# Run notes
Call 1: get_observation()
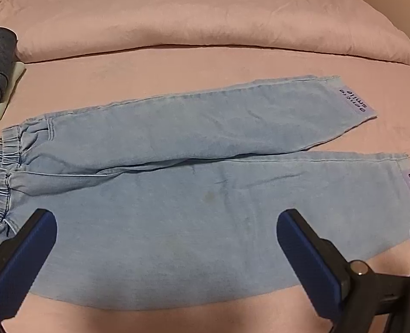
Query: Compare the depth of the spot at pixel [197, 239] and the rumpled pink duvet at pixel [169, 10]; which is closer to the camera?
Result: the spot at pixel [197, 239]
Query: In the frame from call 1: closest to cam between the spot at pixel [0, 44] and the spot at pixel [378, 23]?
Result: the spot at pixel [0, 44]
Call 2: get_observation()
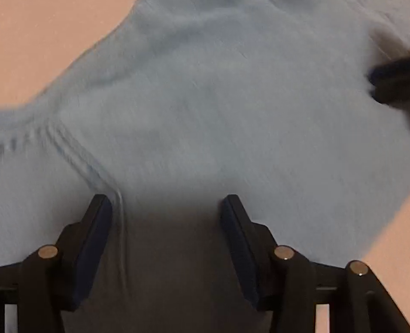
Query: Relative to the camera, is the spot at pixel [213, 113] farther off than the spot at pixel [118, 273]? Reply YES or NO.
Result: YES
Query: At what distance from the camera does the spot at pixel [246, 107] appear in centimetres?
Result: around 14.3 cm
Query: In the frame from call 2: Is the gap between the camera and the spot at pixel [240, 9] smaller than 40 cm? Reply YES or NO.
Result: YES
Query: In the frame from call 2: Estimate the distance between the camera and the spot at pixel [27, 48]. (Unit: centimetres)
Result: around 15.9 cm
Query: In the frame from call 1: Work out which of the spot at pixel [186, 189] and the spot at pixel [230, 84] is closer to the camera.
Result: the spot at pixel [186, 189]
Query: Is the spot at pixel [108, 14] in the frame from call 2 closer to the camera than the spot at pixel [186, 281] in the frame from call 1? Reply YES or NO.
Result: YES
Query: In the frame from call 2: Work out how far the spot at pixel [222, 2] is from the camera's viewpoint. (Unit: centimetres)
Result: around 17.6 cm
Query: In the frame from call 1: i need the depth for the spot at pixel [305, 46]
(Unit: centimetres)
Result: around 57.6 cm
